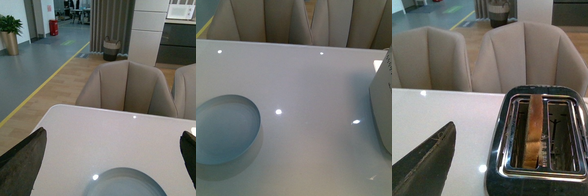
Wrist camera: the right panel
Next target the silver toaster at pixel x=545, y=143: what gripper-frame move gets the fingertips there in m? 0.029 right / 0.142 down / 0.126 forward
How far is the bread at pixel x=534, y=129 in front of your fingers, counting only the gripper's forward direction in m? Leave out the unit. 0.124
